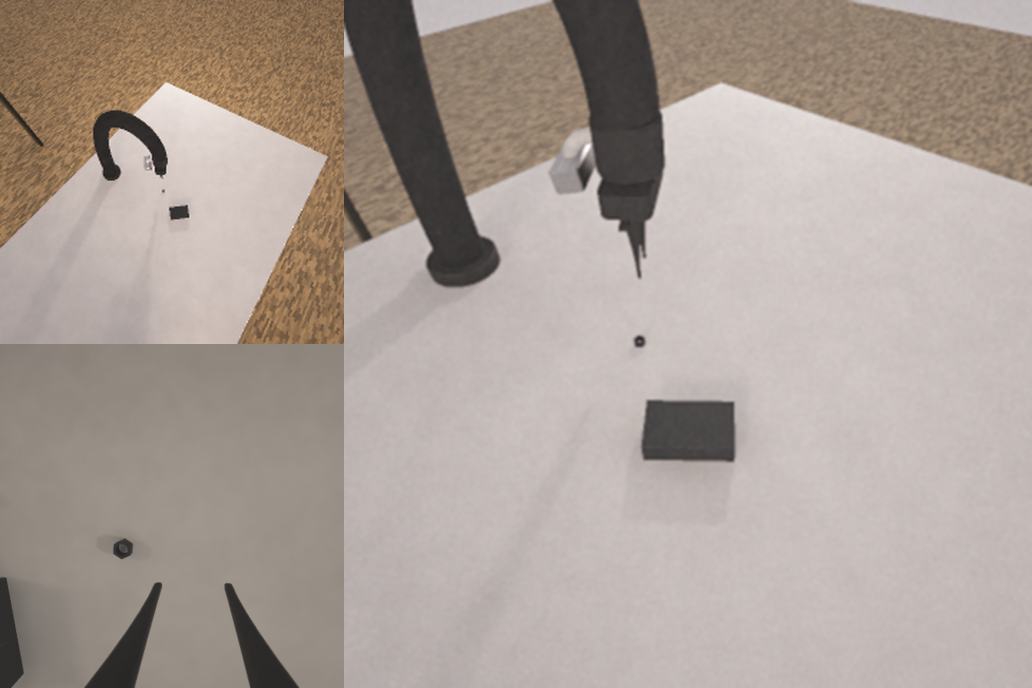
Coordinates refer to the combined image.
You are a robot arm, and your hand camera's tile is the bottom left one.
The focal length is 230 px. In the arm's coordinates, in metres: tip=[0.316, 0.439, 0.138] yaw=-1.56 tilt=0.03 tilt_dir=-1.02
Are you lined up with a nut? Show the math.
Nut: pixel (121, 553)
Spot straight below the gripper: (191, 547)
Error right in the picture: about -0.054 m
Error up in the picture: about -0.004 m
Picture right, in the arm's axes = (cos(yaw), sin(yaw)) = (cos(-1.56), sin(-1.56)) = (0.011, -1.000)
Picture up, in the arm's axes = (-sin(yaw), cos(yaw)) = (1.000, 0.011)
Move = error right * picture right + error up * picture up = -0.054 * (0.011, -1.000) + (-0.004) * (1.000, 0.011) = (-0.005, 0.054) m
Target = tip + move = (0.316, 0.439) + (-0.005, 0.054) = (0.311, 0.493) m
Distance to move = sqrt((-0.005)^2 + 0.054^2) = 0.054 m
Lined up (within 0.02 m)? 0.054 >= 0.02, so no
